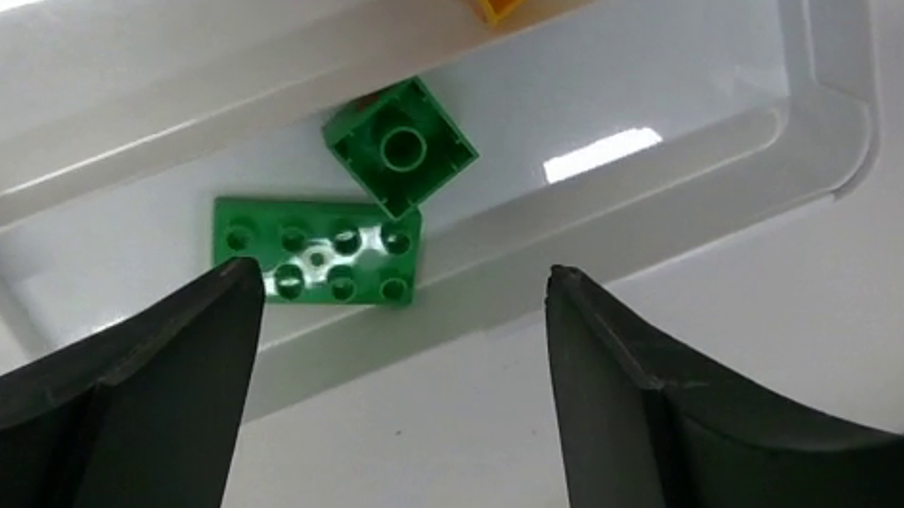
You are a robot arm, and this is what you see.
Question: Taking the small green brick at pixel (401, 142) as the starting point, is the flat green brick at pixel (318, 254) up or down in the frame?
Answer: down

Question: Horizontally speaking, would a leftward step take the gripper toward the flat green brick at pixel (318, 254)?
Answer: Yes.

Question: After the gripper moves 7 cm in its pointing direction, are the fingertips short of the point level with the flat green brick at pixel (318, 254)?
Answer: No.

